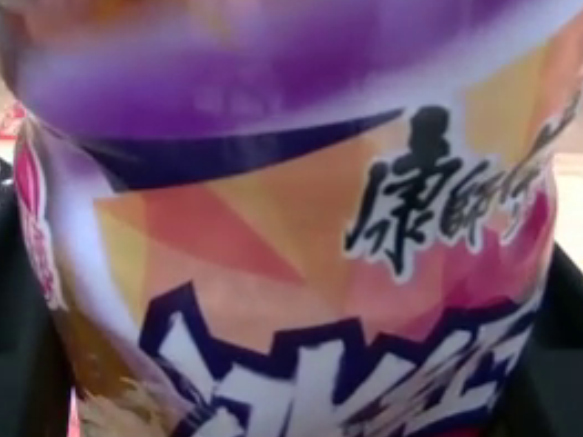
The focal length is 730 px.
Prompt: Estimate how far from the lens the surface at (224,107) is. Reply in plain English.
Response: The distance between the lens and the surface at (224,107) is 5.8 cm.

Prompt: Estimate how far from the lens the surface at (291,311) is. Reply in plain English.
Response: The distance between the lens and the surface at (291,311) is 6.8 cm.

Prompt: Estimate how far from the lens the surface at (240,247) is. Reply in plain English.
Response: The distance between the lens and the surface at (240,247) is 6.5 cm.

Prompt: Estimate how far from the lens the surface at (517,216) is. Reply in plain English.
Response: The distance between the lens and the surface at (517,216) is 7.2 cm.

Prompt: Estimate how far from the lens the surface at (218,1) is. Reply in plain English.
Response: The distance between the lens and the surface at (218,1) is 5.4 cm.

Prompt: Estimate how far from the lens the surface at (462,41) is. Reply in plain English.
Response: The distance between the lens and the surface at (462,41) is 5.8 cm.

